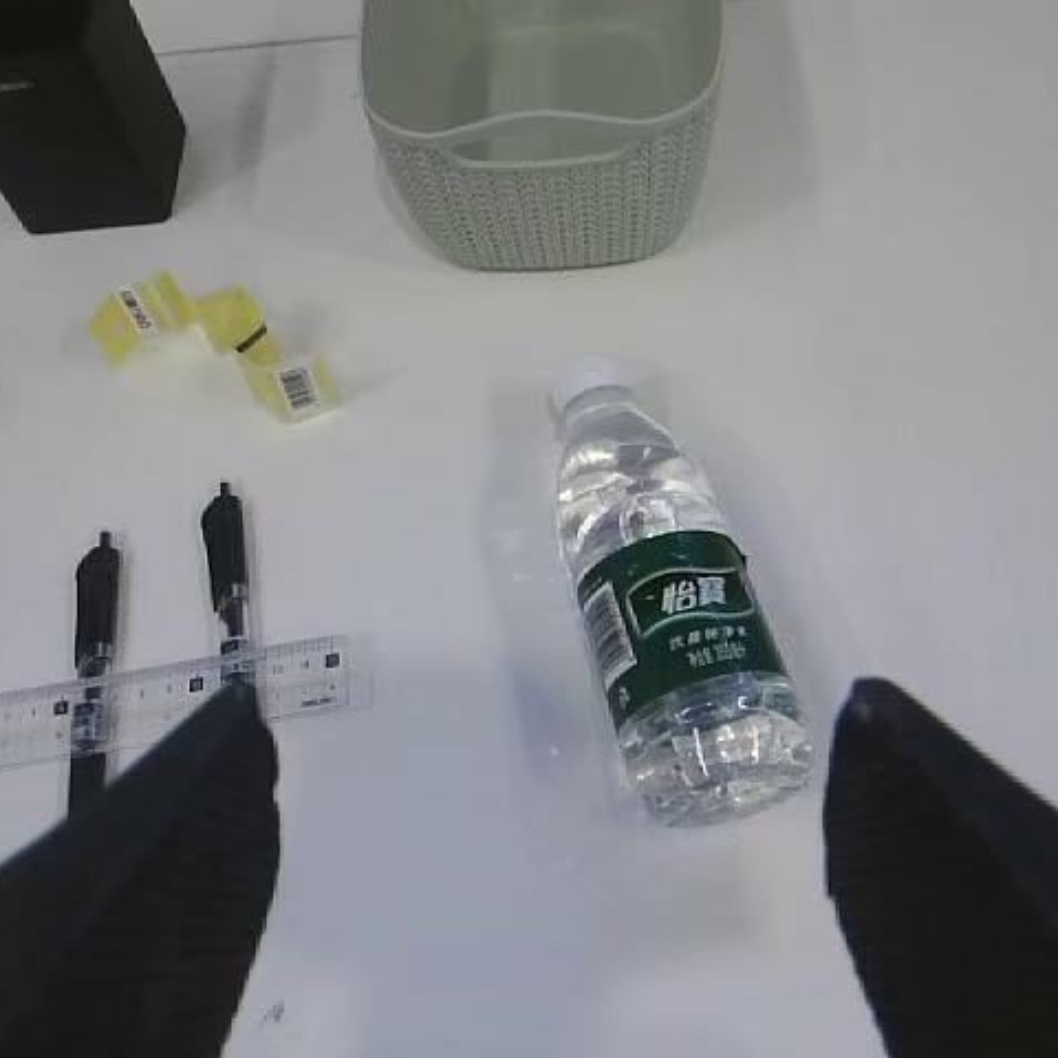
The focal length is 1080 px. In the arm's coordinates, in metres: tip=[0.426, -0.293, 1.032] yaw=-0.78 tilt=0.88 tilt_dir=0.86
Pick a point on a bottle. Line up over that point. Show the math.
Bottle: pixel (704, 706)
Spot straight below the gripper: (602, 907)
Offset right in the picture: about 0.034 m
Offset up in the picture: about 0.052 m
Picture right, in the arm's axes = (cos(yaw), sin(yaw)) = (cos(-0.78), sin(-0.78)) = (0.711, -0.703)
Picture up, in the arm's axes = (-sin(yaw), cos(yaw)) = (0.703, 0.711)
Move = offset right * picture right + offset up * picture up = 0.034 * (0.711, -0.703) + 0.052 * (0.703, 0.711) = (0.061, 0.013) m
Target = tip + move = (0.426, -0.293) + (0.061, 0.013) = (0.487, -0.280) m
Length of the move = sqrt(0.061^2 + 0.013^2) = 0.062 m
Lined up before the move (within 0.02 m)? 0.062 >= 0.02, so no
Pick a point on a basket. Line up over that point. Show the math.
Basket: pixel (541, 126)
Spot straight below the gripper: (602, 907)
Offset right in the picture: about -0.012 m
Offset up in the picture: about 0.281 m
Picture right, in the arm's axes = (cos(yaw), sin(yaw)) = (cos(-0.78), sin(-0.78)) = (0.711, -0.703)
Picture up, in the arm's axes = (-sin(yaw), cos(yaw)) = (0.703, 0.711)
Move = offset right * picture right + offset up * picture up = -0.012 * (0.711, -0.703) + 0.281 * (0.703, 0.711) = (0.189, 0.208) m
Target = tip + move = (0.426, -0.293) + (0.189, 0.208) = (0.615, -0.085) m
Length of the move = sqrt(0.189^2 + 0.208^2) = 0.281 m
Lined up before the move (within 0.02 m)? 0.281 >= 0.02, so no
